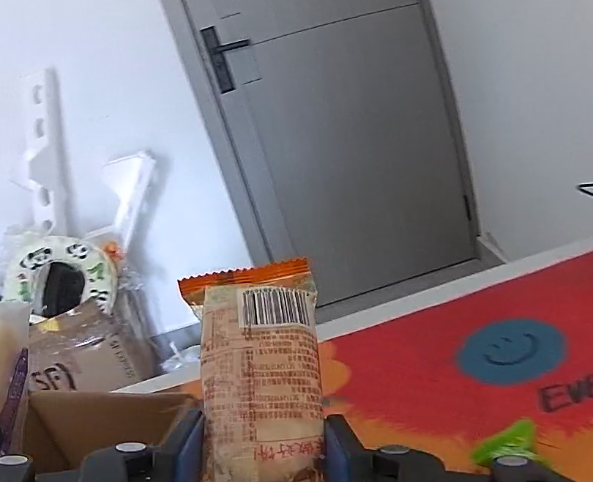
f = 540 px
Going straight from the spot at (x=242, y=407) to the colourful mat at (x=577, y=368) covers 35 cm.
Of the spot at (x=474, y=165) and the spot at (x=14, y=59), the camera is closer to the spot at (x=14, y=59).
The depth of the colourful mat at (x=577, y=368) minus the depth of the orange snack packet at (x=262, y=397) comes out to 25 cm.
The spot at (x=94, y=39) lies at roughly 170 cm from the camera.
